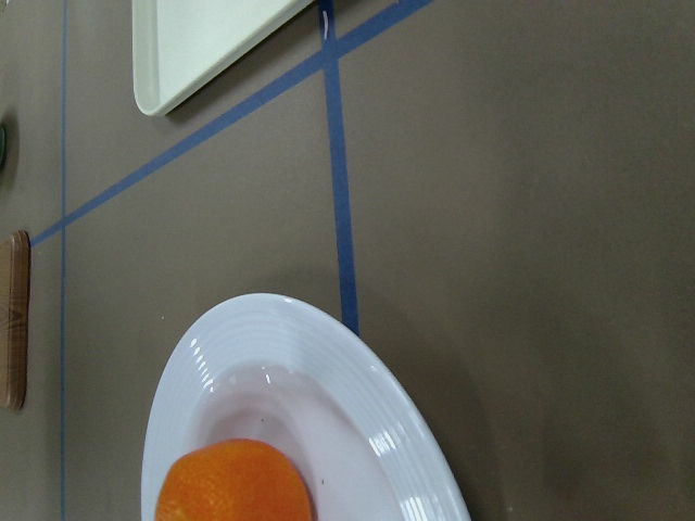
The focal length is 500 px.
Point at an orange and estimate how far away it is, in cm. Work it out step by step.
Location: (235, 480)
Opposite edges: (165, 480), (302, 480)
Apparent span = 302 - 165 = 137 px
True span: about 6.0 cm
Depth = focal length * true span / apparent span = 500 * 6.0 / 137 = 21.9 cm
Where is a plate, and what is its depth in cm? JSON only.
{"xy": [266, 369], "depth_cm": 23.1}
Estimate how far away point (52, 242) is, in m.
0.545
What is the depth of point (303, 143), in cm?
26.2
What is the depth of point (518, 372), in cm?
17.6
